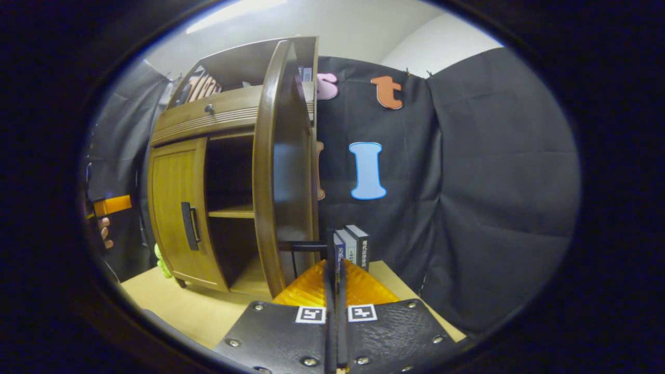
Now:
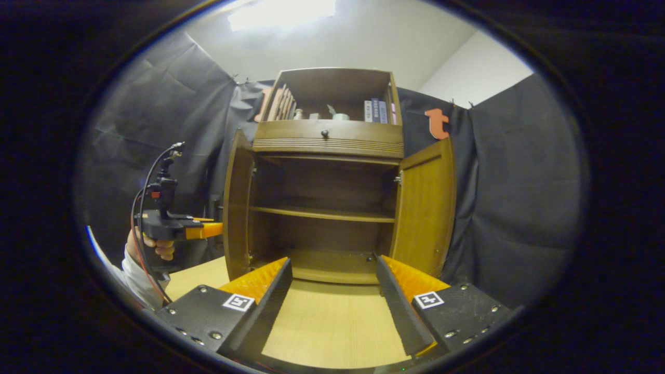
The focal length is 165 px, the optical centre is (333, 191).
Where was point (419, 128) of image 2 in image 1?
[363, 96]
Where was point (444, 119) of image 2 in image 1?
[396, 87]
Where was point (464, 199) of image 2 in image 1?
[427, 177]
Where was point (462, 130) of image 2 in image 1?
[418, 98]
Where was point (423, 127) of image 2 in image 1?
[369, 95]
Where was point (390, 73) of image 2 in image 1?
[316, 38]
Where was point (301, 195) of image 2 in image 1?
[219, 190]
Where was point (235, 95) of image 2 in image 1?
[166, 92]
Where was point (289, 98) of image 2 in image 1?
[208, 84]
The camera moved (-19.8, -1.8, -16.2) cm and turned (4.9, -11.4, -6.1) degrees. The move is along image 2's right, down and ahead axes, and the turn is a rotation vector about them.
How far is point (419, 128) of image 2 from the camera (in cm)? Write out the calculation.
In image 1: (363, 96)
Lens distortion: too large to triangulate
Depth by eye ≈ 89.6 cm
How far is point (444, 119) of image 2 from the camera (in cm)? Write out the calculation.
In image 1: (396, 87)
Lens distortion: too large to triangulate
Depth by eye ≈ 88.7 cm
